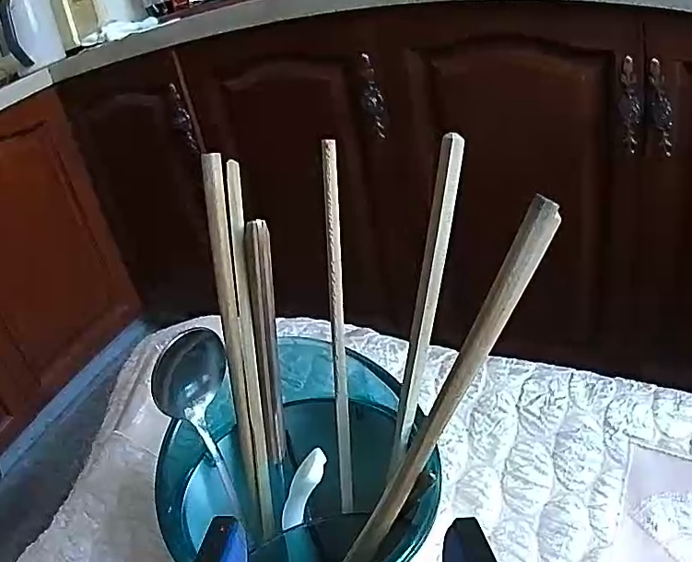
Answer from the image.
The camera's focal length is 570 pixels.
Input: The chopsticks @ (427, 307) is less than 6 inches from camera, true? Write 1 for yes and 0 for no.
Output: 0
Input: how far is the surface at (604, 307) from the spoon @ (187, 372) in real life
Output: 31.7 inches
